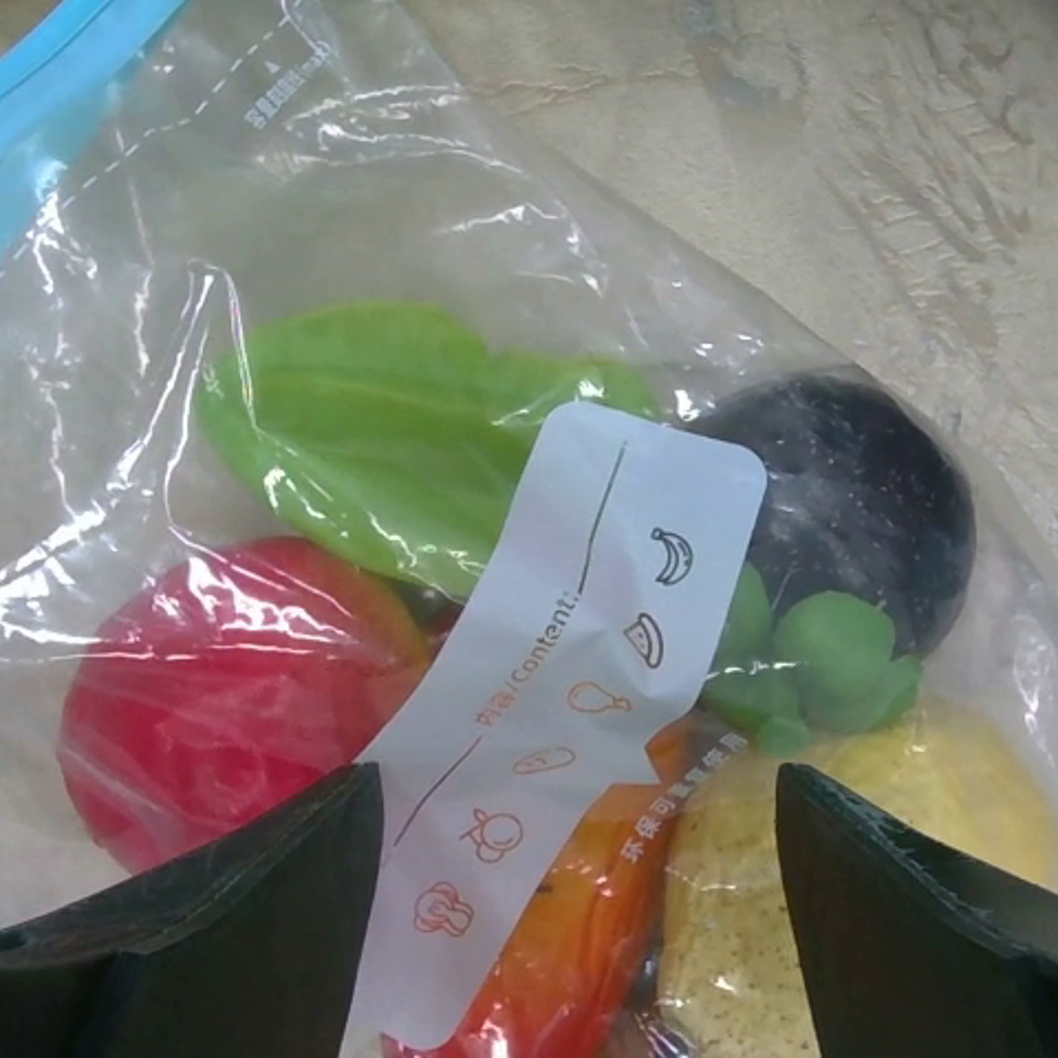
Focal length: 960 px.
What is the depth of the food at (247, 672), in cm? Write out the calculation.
Physical size ≈ 7.0 cm
Endpoints: (67, 781), (388, 588)
Apparent size = sqrt((388 - 67)^2 + (781 - 588)^2) = 375 px
Distance from the camera = focal length * physical size / apparent size = 960 * 7.0 / 375 = 17.9 cm
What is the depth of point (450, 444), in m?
0.18
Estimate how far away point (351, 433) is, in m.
0.18
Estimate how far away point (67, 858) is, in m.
0.23
